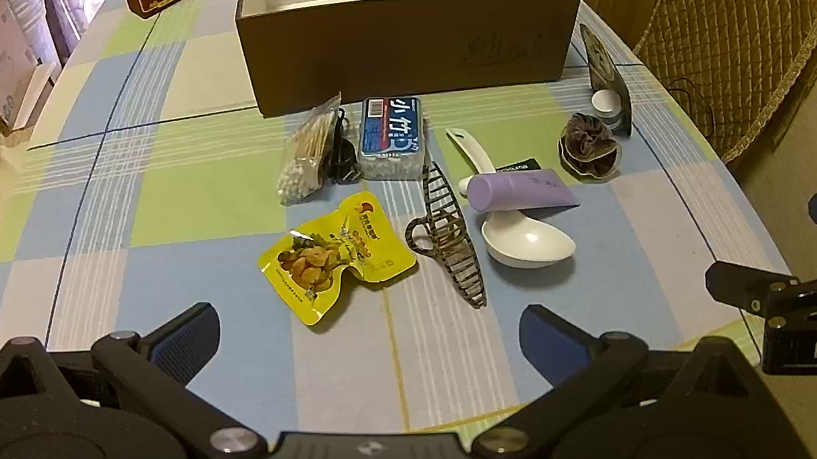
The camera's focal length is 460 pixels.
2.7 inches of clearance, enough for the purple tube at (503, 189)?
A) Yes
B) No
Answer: A
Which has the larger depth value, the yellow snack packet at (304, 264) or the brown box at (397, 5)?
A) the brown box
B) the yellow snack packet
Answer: A
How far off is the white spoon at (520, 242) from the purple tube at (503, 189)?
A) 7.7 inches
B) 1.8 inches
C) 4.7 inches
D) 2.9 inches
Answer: B
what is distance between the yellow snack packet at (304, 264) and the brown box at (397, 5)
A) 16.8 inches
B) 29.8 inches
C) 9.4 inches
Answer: C
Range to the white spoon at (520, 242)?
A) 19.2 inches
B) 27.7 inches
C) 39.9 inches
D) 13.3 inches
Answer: D
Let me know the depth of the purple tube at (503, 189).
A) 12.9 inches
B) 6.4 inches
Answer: A
